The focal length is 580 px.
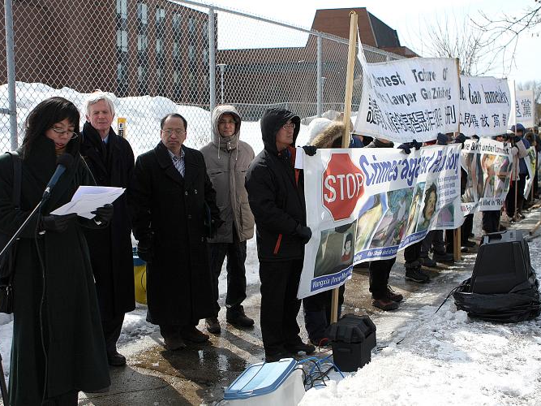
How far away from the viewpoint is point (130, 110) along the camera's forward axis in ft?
26.7

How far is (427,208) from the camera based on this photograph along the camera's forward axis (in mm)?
7094

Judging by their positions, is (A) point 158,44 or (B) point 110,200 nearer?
(B) point 110,200

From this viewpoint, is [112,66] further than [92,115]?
Yes

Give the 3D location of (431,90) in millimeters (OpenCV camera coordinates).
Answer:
(1945, -1361, 7047)

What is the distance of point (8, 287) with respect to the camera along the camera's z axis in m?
3.21

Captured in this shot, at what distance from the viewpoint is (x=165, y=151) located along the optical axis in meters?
4.88

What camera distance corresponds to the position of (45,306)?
10.6 feet

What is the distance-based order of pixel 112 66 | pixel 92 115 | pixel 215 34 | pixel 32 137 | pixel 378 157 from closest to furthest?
pixel 32 137, pixel 92 115, pixel 378 157, pixel 215 34, pixel 112 66

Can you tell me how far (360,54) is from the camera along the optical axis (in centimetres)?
550

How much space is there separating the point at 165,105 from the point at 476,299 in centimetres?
484

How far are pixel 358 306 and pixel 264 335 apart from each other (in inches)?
77.5

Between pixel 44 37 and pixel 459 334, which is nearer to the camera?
pixel 459 334

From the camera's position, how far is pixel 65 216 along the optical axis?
3138 mm

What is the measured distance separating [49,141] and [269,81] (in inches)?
220

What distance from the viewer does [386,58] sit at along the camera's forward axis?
11809 millimetres

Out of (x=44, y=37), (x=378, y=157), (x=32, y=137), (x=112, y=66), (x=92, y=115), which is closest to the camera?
(x=32, y=137)

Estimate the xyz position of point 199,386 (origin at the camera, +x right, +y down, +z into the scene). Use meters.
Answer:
(-0.53, 1.38, 4.41)

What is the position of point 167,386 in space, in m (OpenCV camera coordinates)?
(-0.77, 1.37, 4.38)

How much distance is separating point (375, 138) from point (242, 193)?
177 cm

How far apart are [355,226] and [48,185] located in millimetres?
3015

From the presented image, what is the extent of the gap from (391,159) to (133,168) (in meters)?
2.67

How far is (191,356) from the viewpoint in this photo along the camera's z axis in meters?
4.99
